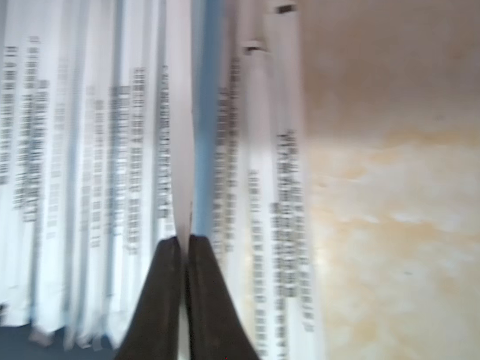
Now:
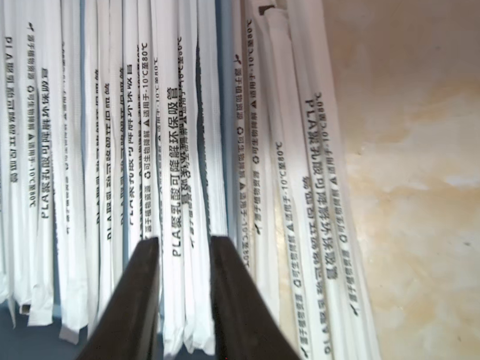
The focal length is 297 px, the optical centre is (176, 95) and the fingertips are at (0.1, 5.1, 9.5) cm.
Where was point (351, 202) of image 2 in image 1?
[313, 228]
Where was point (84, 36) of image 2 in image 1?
[84, 55]
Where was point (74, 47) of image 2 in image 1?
[75, 64]
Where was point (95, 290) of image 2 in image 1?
[75, 294]
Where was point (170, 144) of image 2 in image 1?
[159, 162]
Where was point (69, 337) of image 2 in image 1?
[40, 339]
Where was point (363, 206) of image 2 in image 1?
[322, 233]
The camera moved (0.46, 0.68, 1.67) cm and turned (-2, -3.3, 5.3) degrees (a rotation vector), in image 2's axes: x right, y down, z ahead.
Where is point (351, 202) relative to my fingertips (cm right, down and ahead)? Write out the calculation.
Same point in image 1: (313, 228)
Lens distortion: small
Corrected for the turn = (313, 228) rotated by (2, 3.3, -5.3) degrees = (344, 205)
Parallax in x = 344 - 351 = -7 px, too small to triangulate
Depth ≈ 15.8 cm
Right of the camera ≈ 9.3 cm
Down from the camera ≈ 5.3 cm
From the fingertips = (right, down, depth) - fingertips = (9.3, 5.3, 15.8) - (0.1, 5.1, 9.5) = (9.2, 0.2, 6.3) cm
Between the fingers? no
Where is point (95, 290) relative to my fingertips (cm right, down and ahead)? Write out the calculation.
Same point in image 1: (75, 294)
Lens distortion: small, but non-square pixels can throw off triangulation
Depth ≈ 18.5 cm
Right of the camera ≈ -5.1 cm
Down from the camera ≈ 11.3 cm
From the fingertips = (right, down, depth) - fingertips = (-5.1, 11.3, 18.5) - (0.1, 5.1, 9.5) = (-5.2, 6.2, 9.0) cm
Between the fingers? no
